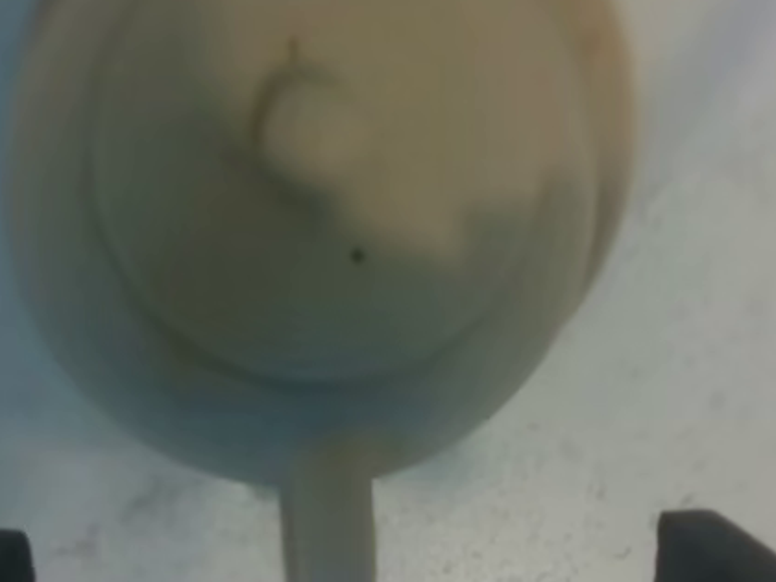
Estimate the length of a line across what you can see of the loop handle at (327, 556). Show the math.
Actual size ≈ 1.7 cm
Edge pixels: (283, 559), (375, 553)
Size in the image = √((375 − 283)² + (559 − 553)²) = 92 px
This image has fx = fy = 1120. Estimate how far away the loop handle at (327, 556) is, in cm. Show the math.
Distance = focal length × actual size / size in the image = 1120 × 1.7 / 92 = 20.7 cm
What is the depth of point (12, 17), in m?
0.201
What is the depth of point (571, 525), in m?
0.208
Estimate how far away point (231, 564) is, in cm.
20.6
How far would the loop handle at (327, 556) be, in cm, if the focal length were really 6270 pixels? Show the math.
Distance = focal length × actual size / size in the image = 6270 × 1.7 / 92 = 115.9 cm
